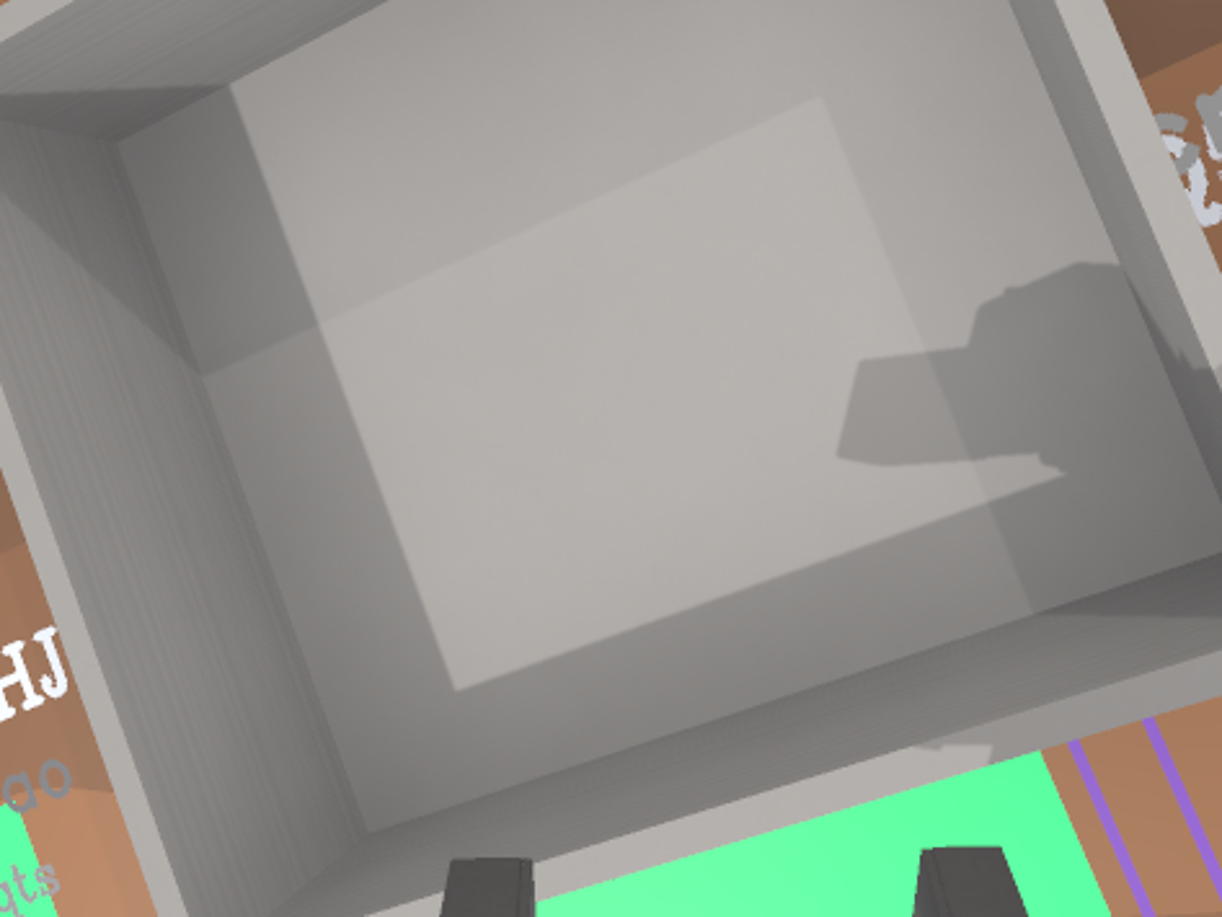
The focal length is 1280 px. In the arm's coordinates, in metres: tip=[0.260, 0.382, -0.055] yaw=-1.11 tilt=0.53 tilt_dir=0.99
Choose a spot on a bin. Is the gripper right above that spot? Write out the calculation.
Bin: pixel (598, 334)
Where the gripper would land: (766, 810)
Error right in the image ≈ -0.035 m
Error up in the image ≈ 0.058 m
Image right, in the arm's axes = (cos(yaw), sin(yaw)) = (cos(-1.11), sin(-1.11)) = (0.445, -0.896)
Image up, in the arm's axes = (-sin(yaw), cos(yaw)) = (0.896, 0.445)
Move = error right × image right + error up × image up = -0.035 × (0.445, -0.896) + 0.058 × (0.896, 0.445) = (0.036, 0.057) m
Goal = tip + move = (0.260, 0.382) + (0.036, 0.057) = (0.296, 0.439) m
Length of the move = √(0.036² + 0.057²) = 0.067 m
Lined up (within 0.02 m)? 0.067 ≥ 0.02, so no
